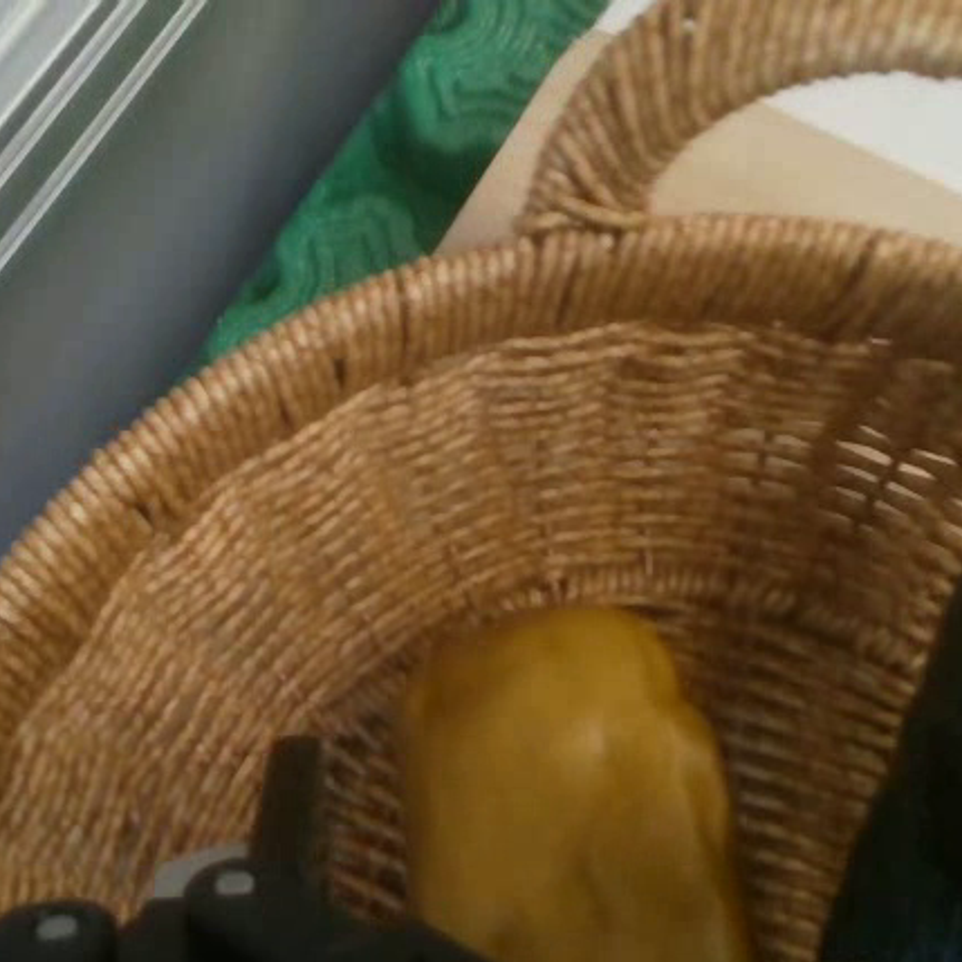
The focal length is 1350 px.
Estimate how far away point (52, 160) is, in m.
0.43
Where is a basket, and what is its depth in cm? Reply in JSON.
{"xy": [732, 427], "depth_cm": 25.7}
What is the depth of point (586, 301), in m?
0.23
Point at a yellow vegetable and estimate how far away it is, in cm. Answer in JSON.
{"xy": [566, 797], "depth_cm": 22.0}
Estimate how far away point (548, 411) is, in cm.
25.4
